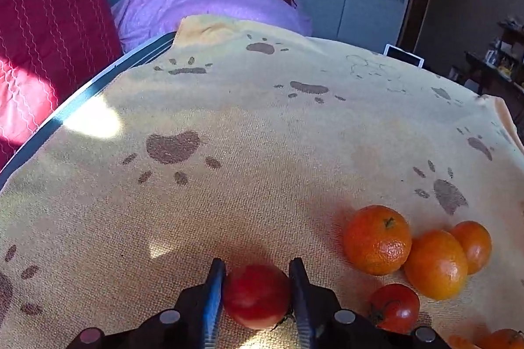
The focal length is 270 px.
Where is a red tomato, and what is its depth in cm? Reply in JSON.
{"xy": [258, 296], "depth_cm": 10.0}
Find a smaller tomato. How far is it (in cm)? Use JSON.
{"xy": [394, 308], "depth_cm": 10.9}
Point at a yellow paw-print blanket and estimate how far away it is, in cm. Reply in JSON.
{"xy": [216, 179], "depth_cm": 17.9}
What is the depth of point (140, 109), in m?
0.22
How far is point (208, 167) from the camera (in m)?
0.19
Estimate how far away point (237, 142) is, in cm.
20.5
